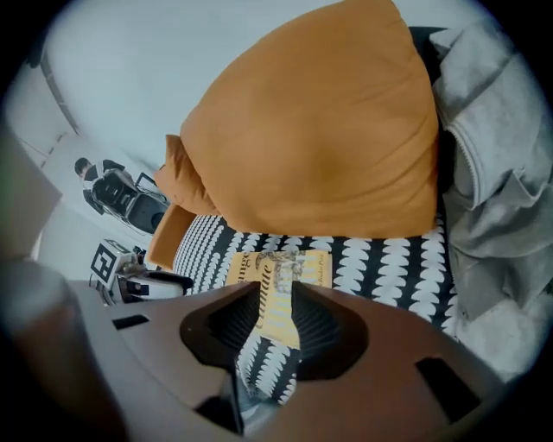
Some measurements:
1. distance from camera to the spot at pixel (343, 119)?
[A] 6.1 cm [B] 11.2 cm [C] 20.6 cm
B
2. Need depth of the spot at pixel (325, 305) from the camera.
[A] 6.4 cm [B] 3.8 cm
A
3. Looking at this photo, what's the depth of the spot at pixel (255, 143)?
[A] 3.8 cm [B] 17.2 cm [C] 8.1 cm
B
4. Which is the closer of the two, the spot at pixel (274, 329) or the spot at pixel (211, 284)?
[A] the spot at pixel (274, 329) [B] the spot at pixel (211, 284)
A
5. Could you work out the distance between the spot at pixel (325, 305) and the spot at pixel (211, 284)?
[A] 41.1 cm [B] 121.2 cm [C] 207.9 cm [D] 70.6 cm
A
6. Need depth of the spot at pixel (263, 199) from the camera.
[A] 106.4 cm [B] 38.7 cm [C] 23.3 cm [D] 64.2 cm
C
